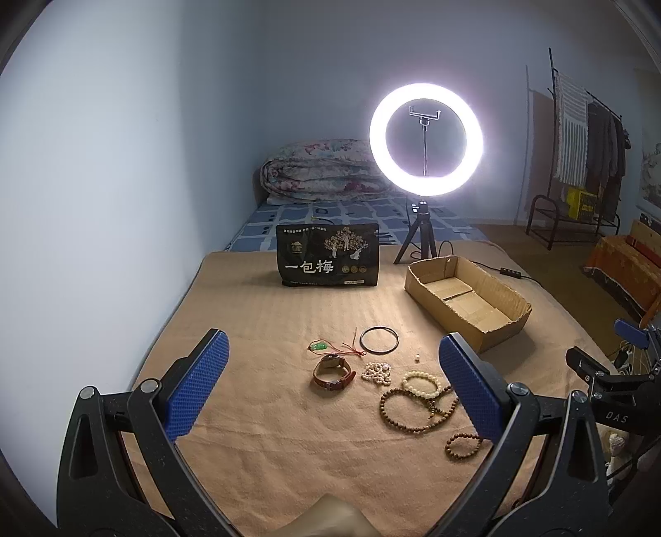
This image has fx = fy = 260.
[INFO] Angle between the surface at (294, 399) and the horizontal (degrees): 0
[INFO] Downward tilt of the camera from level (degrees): 29
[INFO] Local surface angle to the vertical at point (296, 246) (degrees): 15
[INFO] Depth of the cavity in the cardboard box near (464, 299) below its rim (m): 0.059
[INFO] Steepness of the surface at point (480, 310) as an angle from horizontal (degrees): 5
